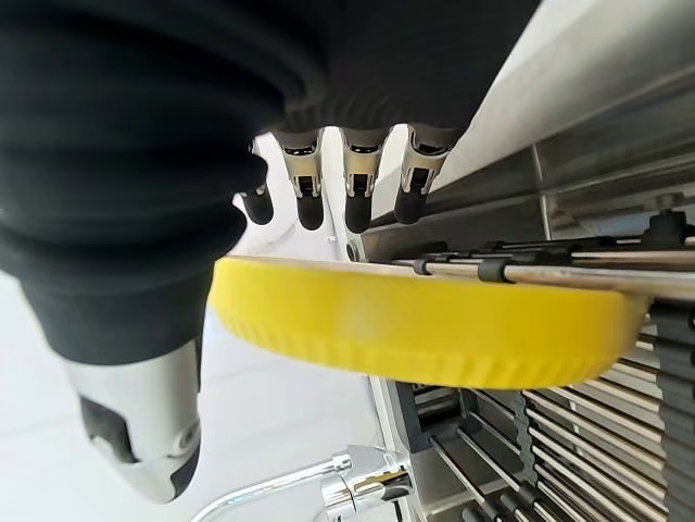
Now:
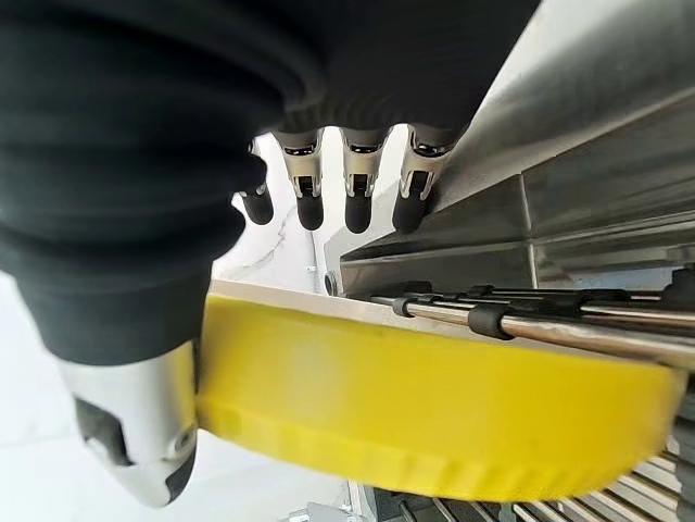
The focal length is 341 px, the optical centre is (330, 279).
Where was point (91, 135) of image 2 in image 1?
on the gripper
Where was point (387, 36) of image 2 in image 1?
on the gripper
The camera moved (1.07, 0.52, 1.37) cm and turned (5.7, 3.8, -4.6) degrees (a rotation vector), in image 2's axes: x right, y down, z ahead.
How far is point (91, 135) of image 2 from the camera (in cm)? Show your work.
Match in image 1: it moves with the camera, so can't triangulate
Depth ≈ 4.3 cm
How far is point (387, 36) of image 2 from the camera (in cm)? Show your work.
Match in image 1: it moves with the camera, so can't triangulate
Depth ≈ 5.7 cm
